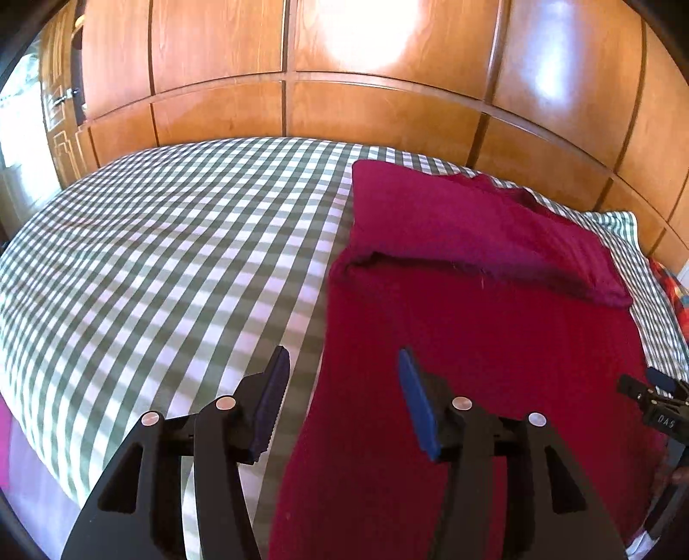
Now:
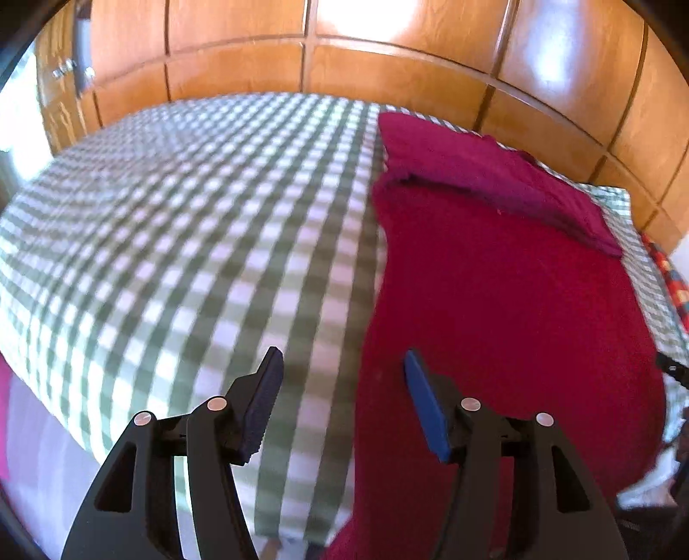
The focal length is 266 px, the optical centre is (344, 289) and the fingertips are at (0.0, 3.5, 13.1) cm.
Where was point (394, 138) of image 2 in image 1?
[363, 201]
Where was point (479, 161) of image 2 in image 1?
[461, 220]
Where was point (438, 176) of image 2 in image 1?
[408, 252]
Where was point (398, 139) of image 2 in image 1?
[367, 203]
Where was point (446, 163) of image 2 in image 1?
[420, 233]
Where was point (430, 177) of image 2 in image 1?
[398, 254]
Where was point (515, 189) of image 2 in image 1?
[505, 255]
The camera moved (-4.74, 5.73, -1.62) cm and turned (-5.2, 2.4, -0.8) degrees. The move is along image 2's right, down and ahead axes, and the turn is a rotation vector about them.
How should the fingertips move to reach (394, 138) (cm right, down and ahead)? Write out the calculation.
Same point in image 1: (363, 201)
Lens distortion: too large to triangulate
Estimated depth: about 26.4 cm
Right of the camera: about 5.7 cm
Down from the camera: about -17.2 cm
From the fingertips = (right, down, depth) - fingertips = (5.7, -17.2, 26.4) - (0.0, 3.5, 13.1) = (5.7, -20.7, 13.3) cm
Between the fingers? no
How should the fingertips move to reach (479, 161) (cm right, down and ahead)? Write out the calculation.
Same point in image 1: (461, 220)
Lens distortion: too large to triangulate
Estimated depth: about 24.6 cm
Right of the camera: about 15.2 cm
Down from the camera: about -14.3 cm
From the fingertips = (right, down, depth) - fingertips = (15.2, -14.3, 24.6) - (0.0, 3.5, 13.1) = (15.2, -17.8, 11.5) cm
Between the fingers? no
